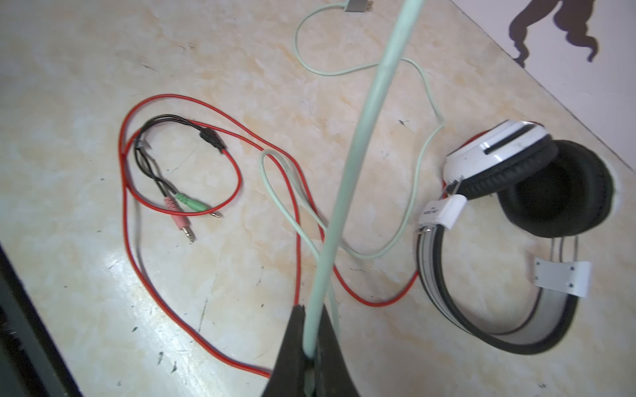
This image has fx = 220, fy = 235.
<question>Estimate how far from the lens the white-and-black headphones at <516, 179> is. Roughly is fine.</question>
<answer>Approx. 0.21m.</answer>
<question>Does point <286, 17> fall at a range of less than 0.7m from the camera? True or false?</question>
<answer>True.</answer>
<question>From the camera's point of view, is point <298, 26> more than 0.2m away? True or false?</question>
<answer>True.</answer>
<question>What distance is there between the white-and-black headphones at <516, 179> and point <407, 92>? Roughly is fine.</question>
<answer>Approx. 0.18m.</answer>
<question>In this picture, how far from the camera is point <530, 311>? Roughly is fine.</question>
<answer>Approx. 0.26m.</answer>
